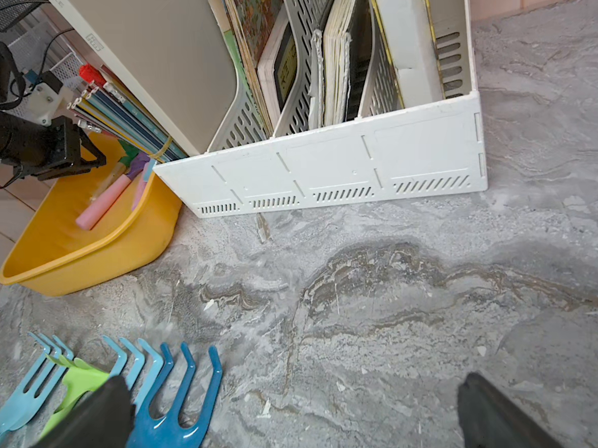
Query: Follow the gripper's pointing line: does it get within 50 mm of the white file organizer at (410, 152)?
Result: No.
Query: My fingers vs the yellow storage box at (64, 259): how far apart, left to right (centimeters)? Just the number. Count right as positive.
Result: -27.4
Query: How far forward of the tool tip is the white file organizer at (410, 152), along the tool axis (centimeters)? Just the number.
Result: 20.3
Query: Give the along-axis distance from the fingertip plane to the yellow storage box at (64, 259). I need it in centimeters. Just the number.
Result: 26.2
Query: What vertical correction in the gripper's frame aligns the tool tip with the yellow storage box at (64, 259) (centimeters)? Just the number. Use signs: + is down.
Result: 14.6
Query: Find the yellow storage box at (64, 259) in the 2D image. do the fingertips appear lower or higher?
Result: Lower.
